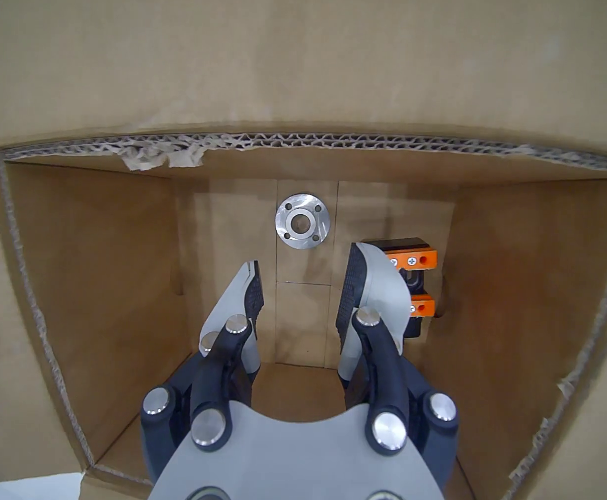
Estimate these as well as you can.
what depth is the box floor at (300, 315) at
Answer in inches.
11.2 in
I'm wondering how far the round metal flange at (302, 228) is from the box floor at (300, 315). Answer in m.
0.103 m
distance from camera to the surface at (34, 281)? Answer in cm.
13.1 cm
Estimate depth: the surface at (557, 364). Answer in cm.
12.3 cm
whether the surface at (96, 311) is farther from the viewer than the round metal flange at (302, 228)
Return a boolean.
False
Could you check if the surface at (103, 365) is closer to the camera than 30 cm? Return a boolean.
True
